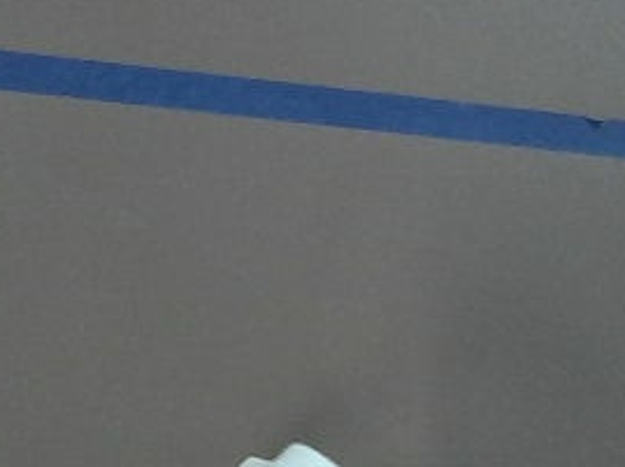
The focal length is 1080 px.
Operator: Where along the depth axis is point (154,419), counting from the camera, in mm? Number only.
Robot: 233
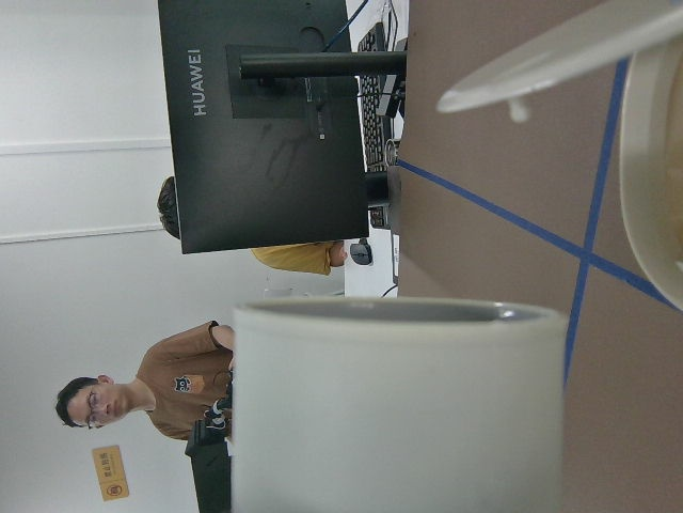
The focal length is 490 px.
Operator: Where along the depth axis is point (346,123), counting from the camera, in mm? Number only.
Robot: 856
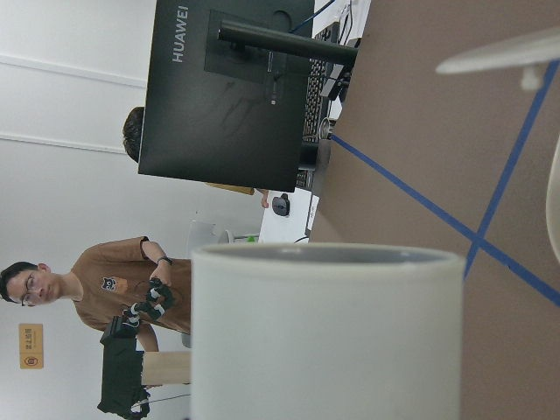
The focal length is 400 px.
Operator: Where along the depth axis is the cup at (324,332), counting from the camera, in mm? Number only.
Robot: 122
